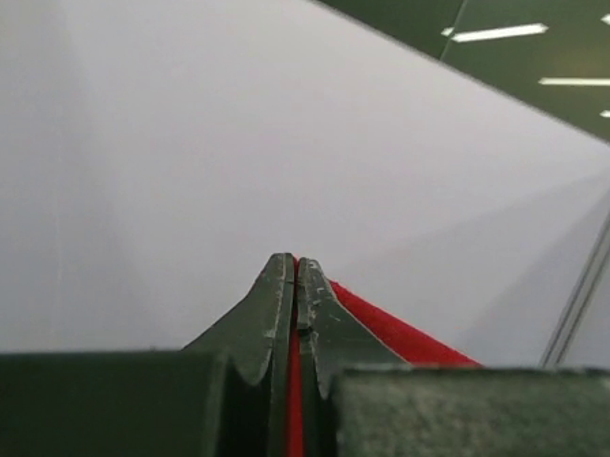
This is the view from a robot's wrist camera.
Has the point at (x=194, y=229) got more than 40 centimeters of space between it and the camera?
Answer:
Yes
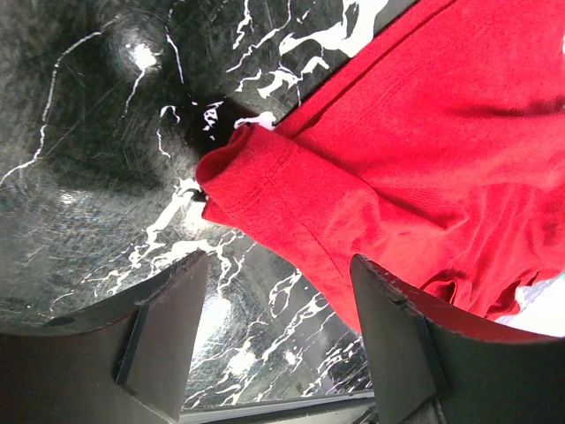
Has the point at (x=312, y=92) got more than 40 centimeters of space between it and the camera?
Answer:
No
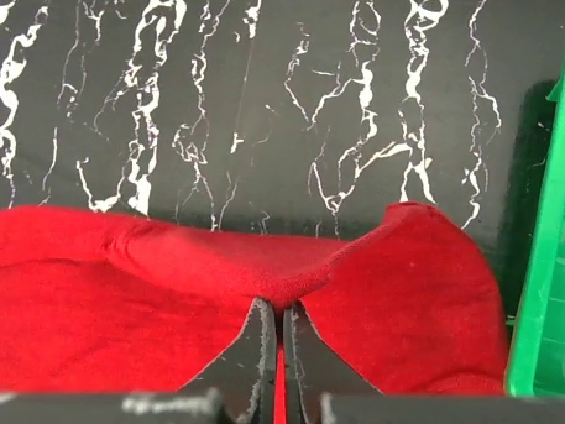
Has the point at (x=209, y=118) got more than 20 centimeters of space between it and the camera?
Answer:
Yes
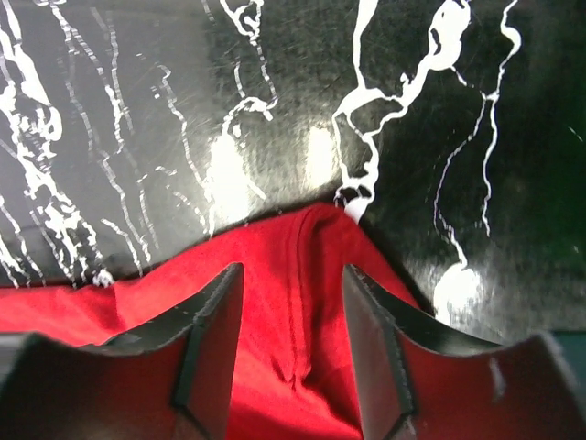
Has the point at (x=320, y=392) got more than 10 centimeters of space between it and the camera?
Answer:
Yes
